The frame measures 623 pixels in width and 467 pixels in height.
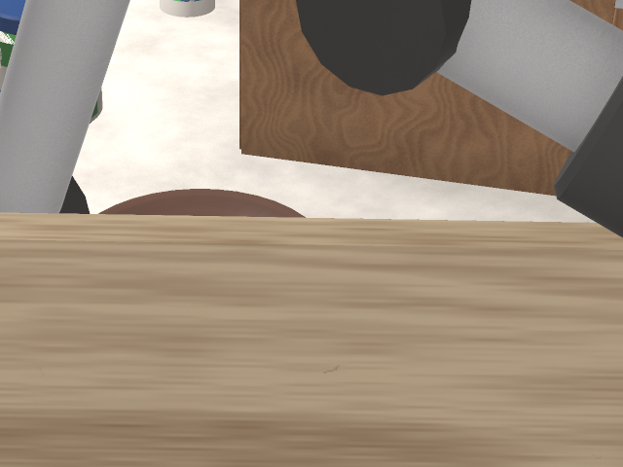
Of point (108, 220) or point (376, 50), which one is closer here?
point (376, 50)

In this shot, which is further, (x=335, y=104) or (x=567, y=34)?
(x=335, y=104)

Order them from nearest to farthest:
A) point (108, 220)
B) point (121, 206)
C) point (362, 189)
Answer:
point (108, 220) < point (121, 206) < point (362, 189)

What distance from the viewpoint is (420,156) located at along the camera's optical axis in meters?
1.151

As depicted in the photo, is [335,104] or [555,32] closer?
[555,32]

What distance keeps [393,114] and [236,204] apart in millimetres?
141

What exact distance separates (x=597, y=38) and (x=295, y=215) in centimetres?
60.5

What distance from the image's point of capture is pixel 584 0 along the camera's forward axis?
41.81 inches

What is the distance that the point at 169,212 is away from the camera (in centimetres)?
108.1

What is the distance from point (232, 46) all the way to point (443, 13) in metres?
0.907

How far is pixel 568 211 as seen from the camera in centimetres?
112.3

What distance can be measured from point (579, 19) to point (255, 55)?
68.1 centimetres

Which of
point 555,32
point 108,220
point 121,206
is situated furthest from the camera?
point 121,206

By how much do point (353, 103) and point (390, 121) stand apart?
0.098 ft

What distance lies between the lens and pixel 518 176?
1.141 metres

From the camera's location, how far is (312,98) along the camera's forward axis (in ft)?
3.767

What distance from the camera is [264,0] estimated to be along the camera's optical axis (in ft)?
3.667

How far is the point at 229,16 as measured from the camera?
4.627 ft

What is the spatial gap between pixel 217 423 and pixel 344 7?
8.52 inches

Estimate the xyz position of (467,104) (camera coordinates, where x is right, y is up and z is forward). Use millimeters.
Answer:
(112, 92, 1121)

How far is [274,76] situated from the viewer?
1.146m

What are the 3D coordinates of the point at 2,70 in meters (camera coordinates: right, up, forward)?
(-0.231, 0.122, 1.173)

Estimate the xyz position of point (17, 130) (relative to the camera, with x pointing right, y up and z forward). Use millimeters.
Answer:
(-126, 44, 669)
